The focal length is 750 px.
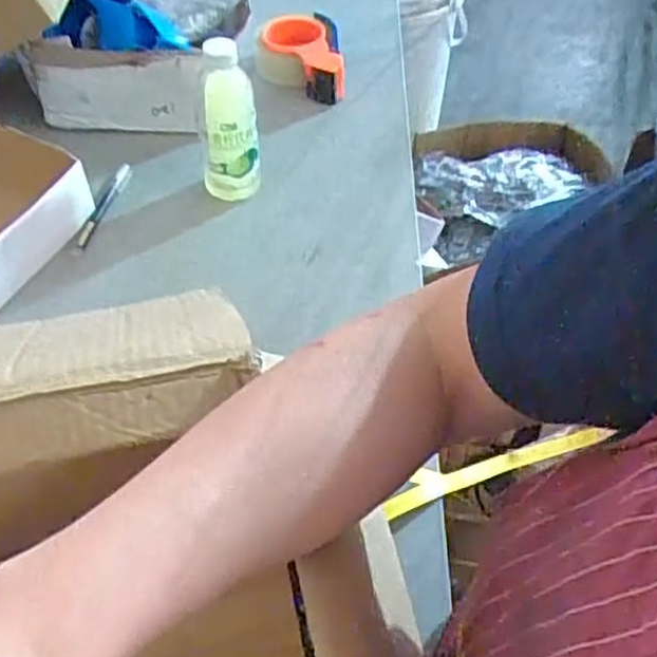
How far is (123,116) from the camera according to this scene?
876 millimetres

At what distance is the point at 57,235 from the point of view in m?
0.736

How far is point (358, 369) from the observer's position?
13.16 inches

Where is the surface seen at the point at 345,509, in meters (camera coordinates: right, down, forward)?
(0.007, 0.077, 0.320)

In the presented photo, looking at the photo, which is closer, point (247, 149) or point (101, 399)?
point (101, 399)

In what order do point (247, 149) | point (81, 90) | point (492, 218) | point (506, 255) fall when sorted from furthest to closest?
point (492, 218) > point (81, 90) > point (247, 149) > point (506, 255)

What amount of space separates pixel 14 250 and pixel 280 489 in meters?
0.489

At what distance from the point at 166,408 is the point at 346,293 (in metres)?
0.355

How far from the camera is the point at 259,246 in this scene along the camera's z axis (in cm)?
76.5

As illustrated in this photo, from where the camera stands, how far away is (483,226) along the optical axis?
1.321 meters

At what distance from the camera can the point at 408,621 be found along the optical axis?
490 millimetres

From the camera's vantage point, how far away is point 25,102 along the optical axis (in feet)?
2.837

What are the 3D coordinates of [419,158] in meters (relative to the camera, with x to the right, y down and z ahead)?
(0.179, -0.332, 1.462)

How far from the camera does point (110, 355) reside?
43.3 centimetres

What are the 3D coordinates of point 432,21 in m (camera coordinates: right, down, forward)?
(0.192, -0.566, 1.371)

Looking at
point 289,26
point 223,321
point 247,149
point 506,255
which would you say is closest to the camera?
point 506,255

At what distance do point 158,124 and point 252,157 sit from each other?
0.568 feet

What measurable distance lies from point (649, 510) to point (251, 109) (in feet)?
1.983

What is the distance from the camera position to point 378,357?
1.115 feet

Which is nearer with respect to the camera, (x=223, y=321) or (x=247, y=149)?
(x=223, y=321)

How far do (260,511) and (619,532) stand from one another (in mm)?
130

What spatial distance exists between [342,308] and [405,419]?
40.5 cm

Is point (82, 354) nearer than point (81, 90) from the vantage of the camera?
Yes
